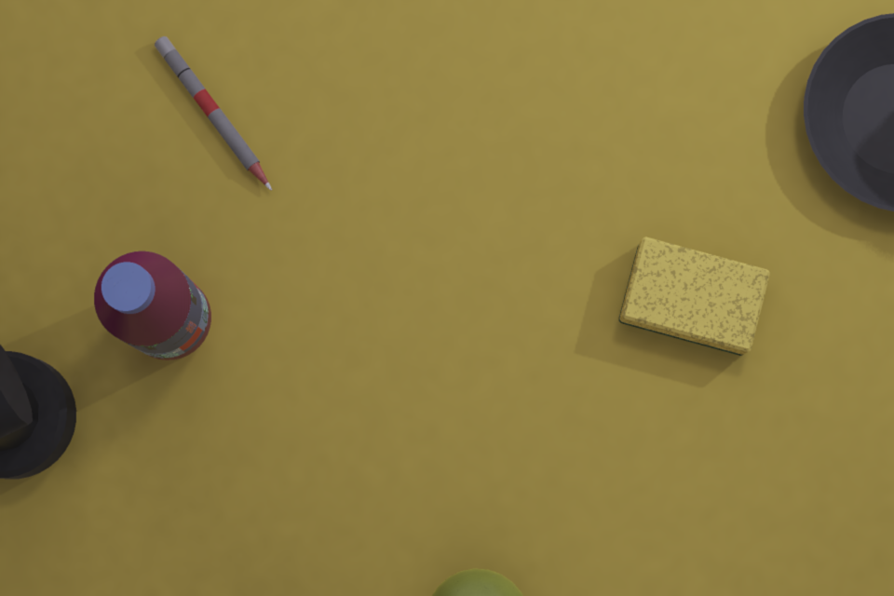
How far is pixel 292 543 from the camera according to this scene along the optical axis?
1045mm

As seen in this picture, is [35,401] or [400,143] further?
[400,143]

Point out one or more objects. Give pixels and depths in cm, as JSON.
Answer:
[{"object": "pen", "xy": [210, 109], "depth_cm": 107.8}, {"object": "bottle", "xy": [152, 305], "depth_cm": 94.4}]

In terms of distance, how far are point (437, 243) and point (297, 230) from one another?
0.099 metres

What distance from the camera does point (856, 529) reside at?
104.5 centimetres

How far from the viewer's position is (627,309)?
1.041 m

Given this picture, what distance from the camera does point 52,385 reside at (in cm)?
102.6

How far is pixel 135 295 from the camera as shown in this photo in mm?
926

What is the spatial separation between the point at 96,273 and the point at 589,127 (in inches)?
14.28

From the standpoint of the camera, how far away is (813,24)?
3.602ft

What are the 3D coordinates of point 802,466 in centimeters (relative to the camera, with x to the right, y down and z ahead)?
(24.4, 11.6, 105.2)

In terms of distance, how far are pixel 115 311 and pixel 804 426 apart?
0.472 metres

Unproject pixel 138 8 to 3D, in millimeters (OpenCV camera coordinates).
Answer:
(-222, -208, 1101)

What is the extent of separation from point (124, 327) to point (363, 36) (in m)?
0.288

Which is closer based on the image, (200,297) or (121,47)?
(200,297)

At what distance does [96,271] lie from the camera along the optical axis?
107.3 cm

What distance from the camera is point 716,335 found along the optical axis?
3.405ft
